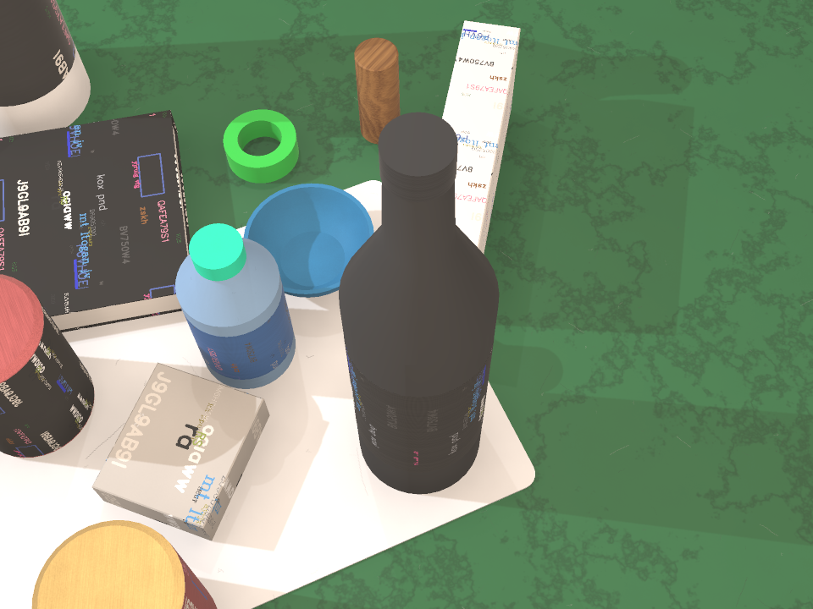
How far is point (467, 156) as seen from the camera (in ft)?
2.125

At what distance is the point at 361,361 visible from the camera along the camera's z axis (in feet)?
1.621

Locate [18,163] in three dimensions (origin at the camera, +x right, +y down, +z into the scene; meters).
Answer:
(-0.274, -0.100, 0.727)

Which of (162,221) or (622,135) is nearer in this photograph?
(162,221)

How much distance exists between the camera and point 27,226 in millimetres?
702

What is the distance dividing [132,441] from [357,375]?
0.181 meters

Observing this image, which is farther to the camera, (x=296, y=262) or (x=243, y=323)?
(x=296, y=262)

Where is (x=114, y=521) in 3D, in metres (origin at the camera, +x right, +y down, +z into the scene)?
(-0.147, 0.109, 0.517)

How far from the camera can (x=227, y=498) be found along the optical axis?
62.4 cm

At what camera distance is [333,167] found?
753 millimetres

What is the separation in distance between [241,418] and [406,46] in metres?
0.341

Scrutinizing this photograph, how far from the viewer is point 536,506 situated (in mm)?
630

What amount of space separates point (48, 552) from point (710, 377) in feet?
1.402

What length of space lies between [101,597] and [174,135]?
14.97 inches

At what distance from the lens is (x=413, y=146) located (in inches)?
15.18

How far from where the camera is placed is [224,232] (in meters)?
0.576

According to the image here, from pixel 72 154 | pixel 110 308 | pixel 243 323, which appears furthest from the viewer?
pixel 72 154
